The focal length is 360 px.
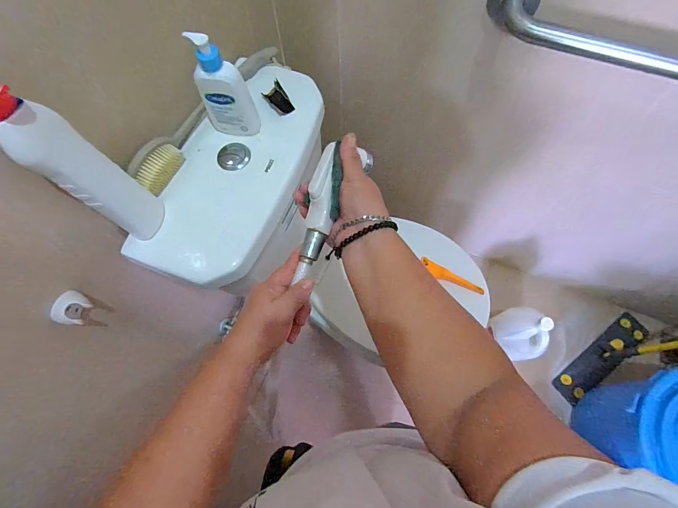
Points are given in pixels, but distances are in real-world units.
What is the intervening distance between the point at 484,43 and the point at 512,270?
34.24 inches

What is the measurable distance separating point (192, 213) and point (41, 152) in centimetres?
22.5

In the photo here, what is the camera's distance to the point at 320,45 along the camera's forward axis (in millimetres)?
783

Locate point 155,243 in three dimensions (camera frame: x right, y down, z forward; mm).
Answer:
(-287, -16, 560)

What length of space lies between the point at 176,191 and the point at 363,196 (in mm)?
363

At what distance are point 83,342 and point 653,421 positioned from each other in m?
1.181

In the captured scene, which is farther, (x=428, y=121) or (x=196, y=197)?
(x=428, y=121)

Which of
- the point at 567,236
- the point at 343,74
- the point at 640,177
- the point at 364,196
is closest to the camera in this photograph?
the point at 364,196

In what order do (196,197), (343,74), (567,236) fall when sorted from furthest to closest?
(567,236)
(343,74)
(196,197)

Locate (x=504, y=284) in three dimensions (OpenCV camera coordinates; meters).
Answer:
(0.632, 0.115, 1.362)

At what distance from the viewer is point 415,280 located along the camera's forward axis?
0.330 meters

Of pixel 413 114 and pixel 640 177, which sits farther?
pixel 640 177

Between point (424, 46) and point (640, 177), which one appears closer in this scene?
point (424, 46)

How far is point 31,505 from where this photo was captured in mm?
514

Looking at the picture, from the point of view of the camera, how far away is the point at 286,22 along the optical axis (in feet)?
2.463

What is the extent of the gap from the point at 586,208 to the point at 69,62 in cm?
130.4

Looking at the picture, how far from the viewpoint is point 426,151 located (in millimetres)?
956

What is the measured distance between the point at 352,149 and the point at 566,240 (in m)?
1.122

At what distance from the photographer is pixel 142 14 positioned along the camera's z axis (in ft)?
1.661

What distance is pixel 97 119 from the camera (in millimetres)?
499

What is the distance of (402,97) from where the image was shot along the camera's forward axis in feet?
2.815

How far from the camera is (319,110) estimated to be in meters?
0.649

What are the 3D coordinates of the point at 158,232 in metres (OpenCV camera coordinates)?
(-0.285, -0.034, 0.563)
